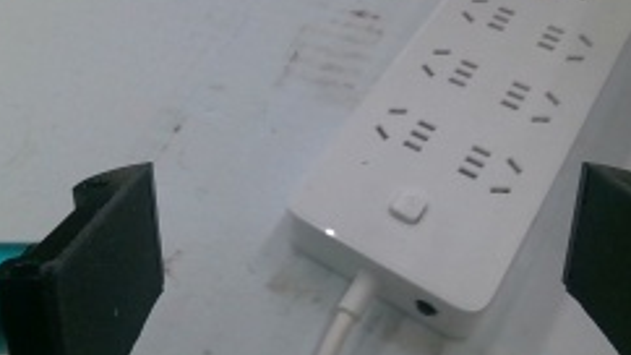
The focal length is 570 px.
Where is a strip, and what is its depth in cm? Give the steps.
Location: (475, 123)
Opposite edges: (402, 56), (556, 168)
Apparent span = √((556 − 402)² + (168 − 56)²) = 190 px
Physical span ≈ 8.5 cm
Distance = focal length × physical span ÷ apparent span = 570 × 8.5 ÷ 190 = 25.5 cm
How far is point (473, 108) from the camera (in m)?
0.247
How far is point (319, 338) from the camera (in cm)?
22.6
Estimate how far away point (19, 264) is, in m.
0.071
